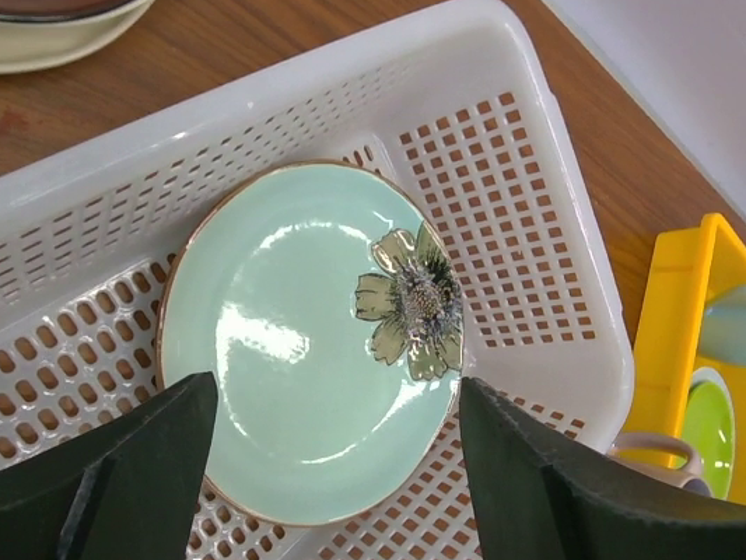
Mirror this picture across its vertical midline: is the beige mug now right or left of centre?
left
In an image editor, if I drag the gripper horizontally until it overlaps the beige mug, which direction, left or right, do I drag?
right
